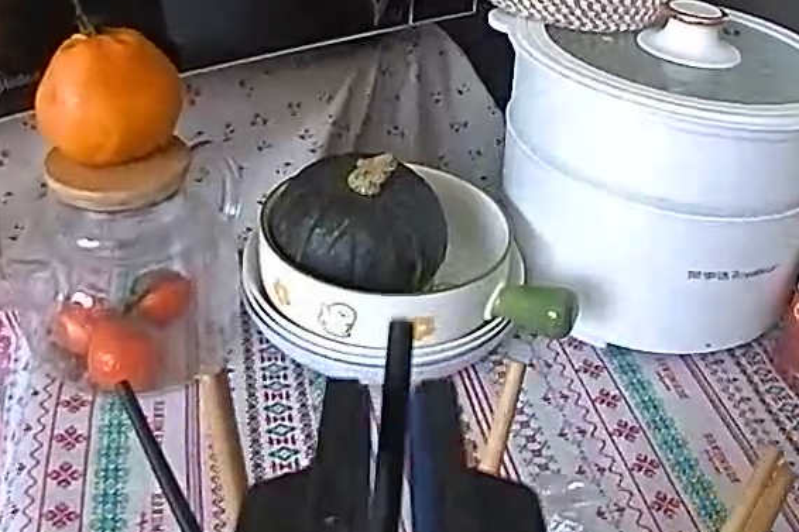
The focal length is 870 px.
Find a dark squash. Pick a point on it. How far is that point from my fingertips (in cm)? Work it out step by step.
Where the fingertips would meet: at (386, 415), depth ≈ 13.1 cm
Dark squash: at (352, 220), depth ≈ 47.6 cm
Ahead = object depth - fingertip depth = 47.6 - 13.1 = 34.5 cm
Right of the fingertips ≈ -1.9 cm
Down from the fingertips ≈ -1.7 cm
Distance = √(ahead² + right² + down²) = √(34.5² + (-1.9)² + (-1.7)²) = 34.6 cm
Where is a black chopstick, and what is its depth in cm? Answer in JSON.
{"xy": [155, 456], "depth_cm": 41.2}
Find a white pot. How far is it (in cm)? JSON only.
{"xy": [657, 277], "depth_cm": 49.4}
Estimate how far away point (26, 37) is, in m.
0.500
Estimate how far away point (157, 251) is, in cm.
47.2
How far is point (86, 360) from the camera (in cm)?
47.3
